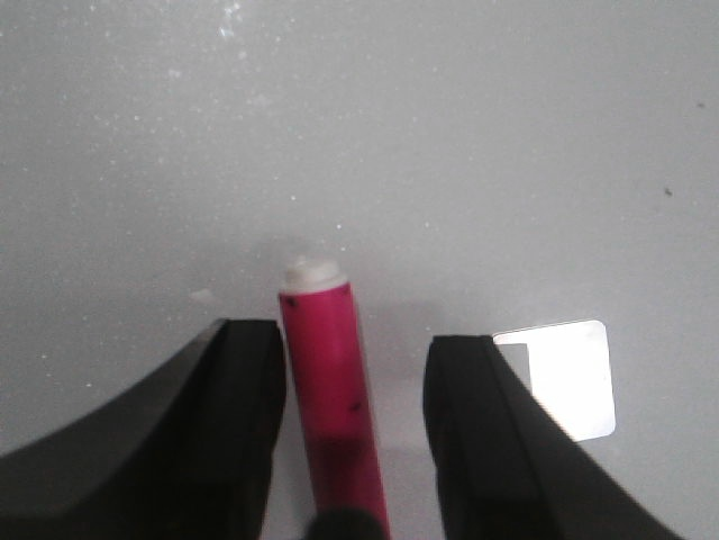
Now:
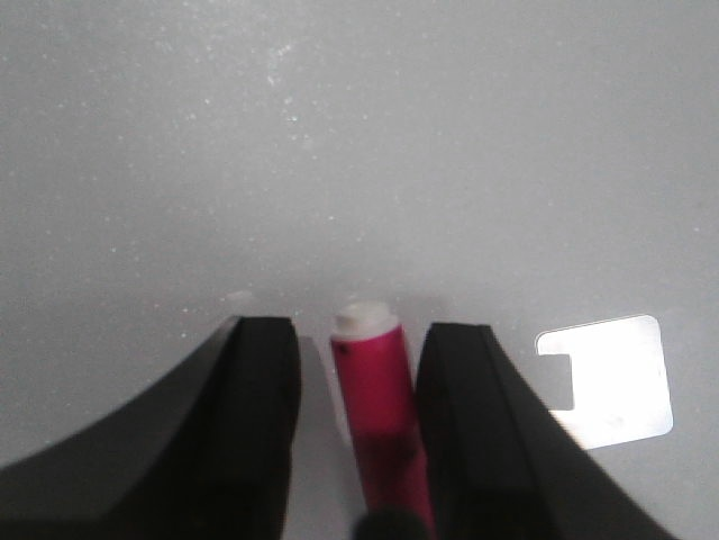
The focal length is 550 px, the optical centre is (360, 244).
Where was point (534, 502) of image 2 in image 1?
on the gripper
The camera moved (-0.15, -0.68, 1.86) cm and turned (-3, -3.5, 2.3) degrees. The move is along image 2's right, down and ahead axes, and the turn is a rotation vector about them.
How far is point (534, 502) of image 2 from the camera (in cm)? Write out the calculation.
Match in image 1: it moves with the camera, so can't triangulate
Depth ≈ 7.3 cm
